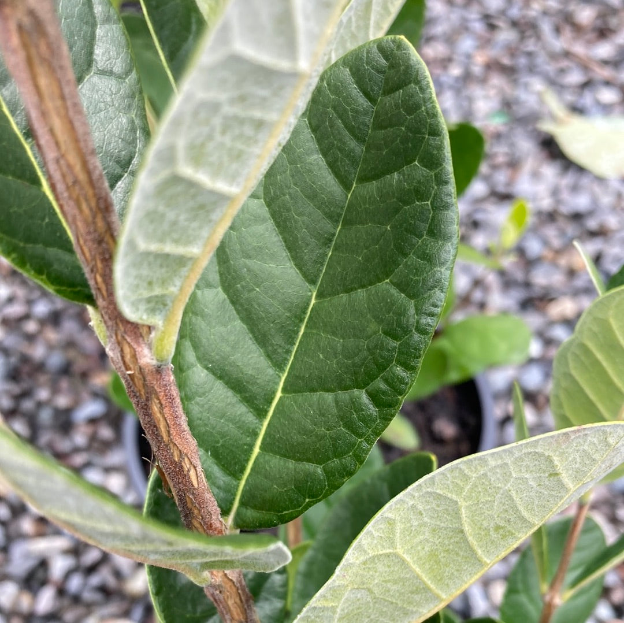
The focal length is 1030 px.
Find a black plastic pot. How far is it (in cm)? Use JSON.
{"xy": [421, 412], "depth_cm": 39.2}
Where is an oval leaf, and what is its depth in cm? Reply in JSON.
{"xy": [324, 292], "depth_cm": 13.2}
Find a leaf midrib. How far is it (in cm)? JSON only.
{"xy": [305, 320], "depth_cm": 13.4}
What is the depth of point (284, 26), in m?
0.092
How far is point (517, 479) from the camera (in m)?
0.117
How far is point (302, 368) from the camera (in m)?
0.134
